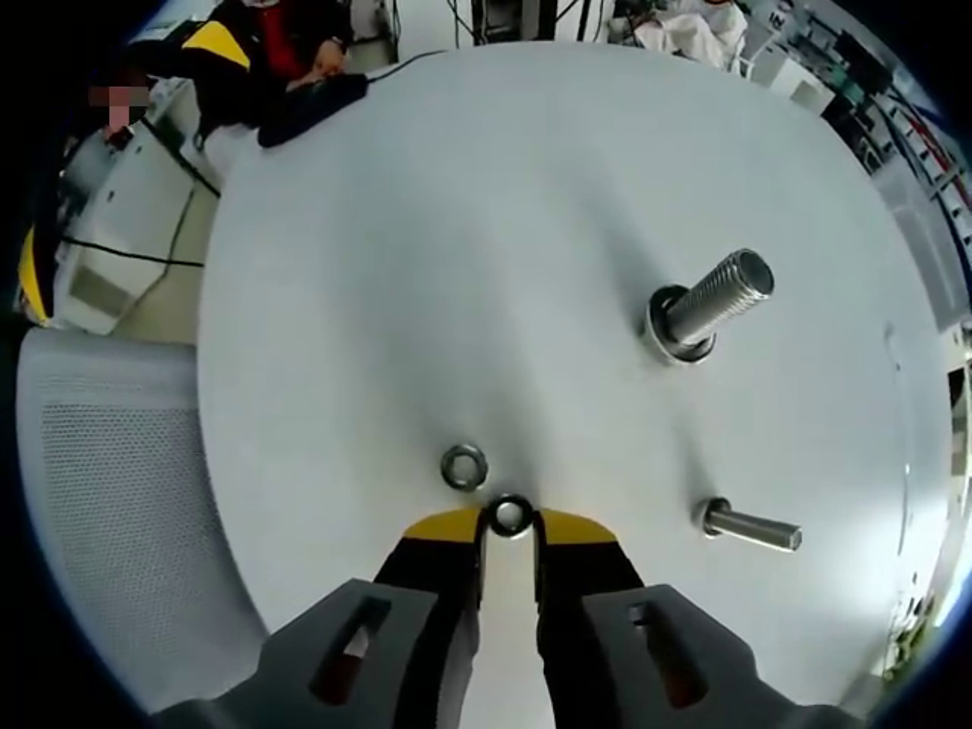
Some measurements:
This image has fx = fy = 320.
If the robot was trying to centre the small bolt at (751, 526), did its aim overshoot to the left?
yes
To help someone find the large bolt at (711, 301), should I tell them to look right of the loose washer at (463, 468) in the image?
yes
If this photo were mirrored horizontally, which would appear on the right, the pinched washer at (511, 517) or the large bolt at (711, 301)?
the pinched washer
